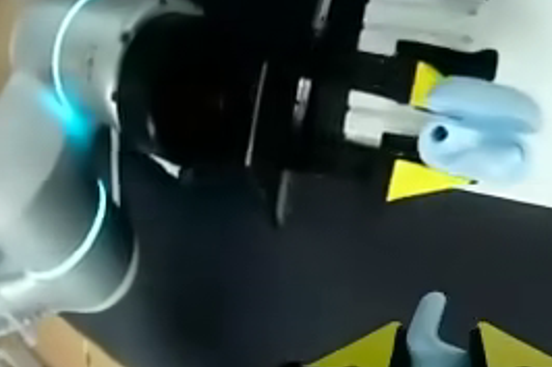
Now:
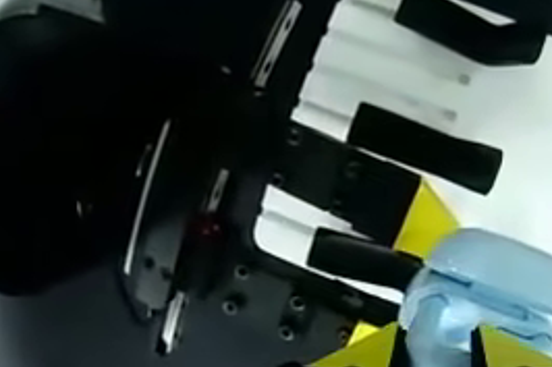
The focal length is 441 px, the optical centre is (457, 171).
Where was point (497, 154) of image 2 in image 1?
[493, 53]
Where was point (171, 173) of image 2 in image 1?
[270, 88]
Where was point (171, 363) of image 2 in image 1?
[283, 278]
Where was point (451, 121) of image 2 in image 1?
[467, 42]
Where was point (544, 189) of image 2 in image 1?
[548, 79]
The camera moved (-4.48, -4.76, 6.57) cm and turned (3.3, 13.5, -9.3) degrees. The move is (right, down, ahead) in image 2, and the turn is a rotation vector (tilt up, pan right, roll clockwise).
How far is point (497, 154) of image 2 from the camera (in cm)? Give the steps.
In image 1: (493, 53)
Lens distortion: small
Without the rotation = (493, 53) rotated by (-3.3, -13.5, 9.3) degrees = (406, 78)
Disparity in x = 406 - 497 = -91 px
Pixels from centre = 406 - 457 = -51 px
Depth = (focal length · move right - pixels from centre · move ahead) / disparity = (441 · (-4.48) - (-51) · 6.57) / (-91) = (-1975.68 - (-335.07)) / (-91) = -1640.61 / (-91) = 18.0 cm
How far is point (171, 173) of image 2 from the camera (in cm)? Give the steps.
In image 1: (270, 88)
Lens distortion: too large to triangulate
Estimated depth ≈ 10.9 cm
